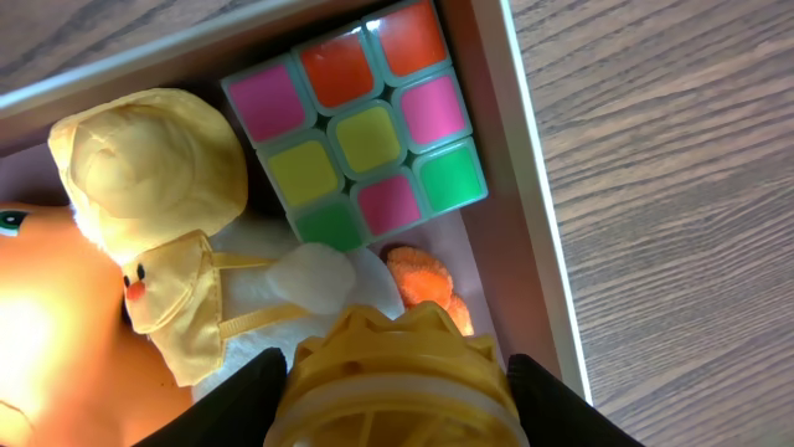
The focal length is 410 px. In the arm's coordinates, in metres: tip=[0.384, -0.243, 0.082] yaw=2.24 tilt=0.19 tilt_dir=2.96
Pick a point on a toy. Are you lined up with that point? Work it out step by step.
Toy: pixel (236, 291)
Going straight down, the gripper lands at: (380, 297)
Error right in the picture: about -0.043 m
Error up in the picture: about 0.006 m
Picture right, in the arm's axes = (cos(yaw), sin(yaw)) = (cos(2.24), sin(2.24)) = (-0.620, 0.784)
Picture up, in the arm's axes = (-sin(yaw), cos(yaw)) = (-0.784, -0.620)
Move = error right * picture right + error up * picture up = -0.043 * (-0.620, 0.784) + 0.006 * (-0.784, -0.620) = (0.022, -0.037) m
New position = tip + move = (0.384, -0.243) + (0.022, -0.037) = (0.406, -0.280) m
Distance to move = sqrt(0.022^2 + (-0.037)^2) = 0.043 m
Lined up (within 0.02 m)? 0.043 >= 0.02, so no
